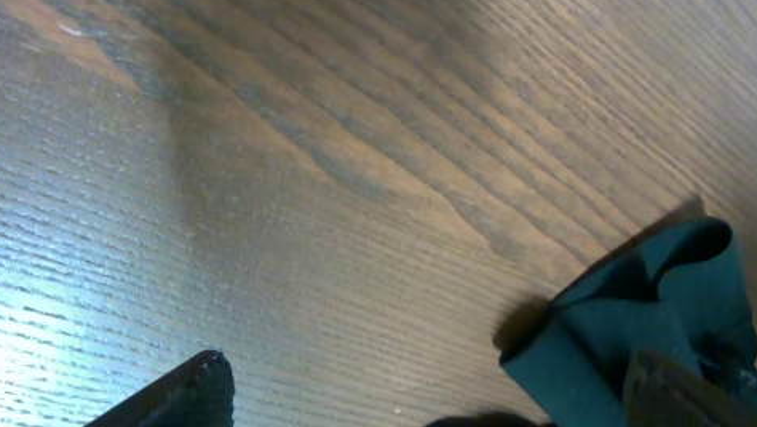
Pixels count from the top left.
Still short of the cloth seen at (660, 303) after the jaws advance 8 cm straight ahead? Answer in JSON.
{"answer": true}
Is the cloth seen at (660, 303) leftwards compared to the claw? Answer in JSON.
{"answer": false}
